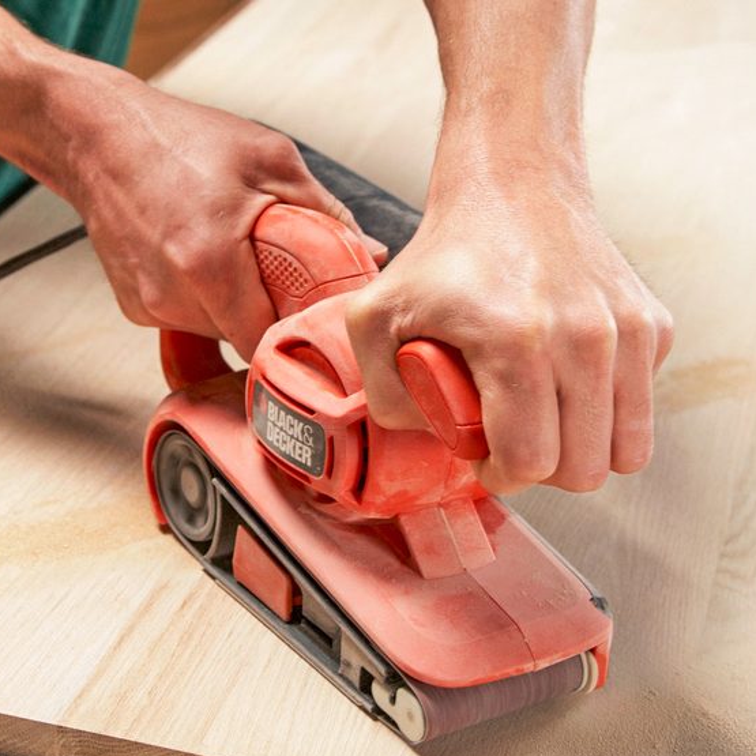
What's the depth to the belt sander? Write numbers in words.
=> One hundred two centimetres.
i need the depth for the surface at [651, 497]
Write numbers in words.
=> One hundred twenty-one centimetres.
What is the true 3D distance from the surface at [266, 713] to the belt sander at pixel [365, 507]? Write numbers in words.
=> Eleven centimetres.
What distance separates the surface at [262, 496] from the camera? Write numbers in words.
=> One hundred six centimetres.
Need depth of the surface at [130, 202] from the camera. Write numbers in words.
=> One hundred nine centimetres.
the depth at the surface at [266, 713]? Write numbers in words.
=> One hundred three centimetres.
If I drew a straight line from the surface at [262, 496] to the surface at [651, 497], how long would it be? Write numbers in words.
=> Twenty-five centimetres.
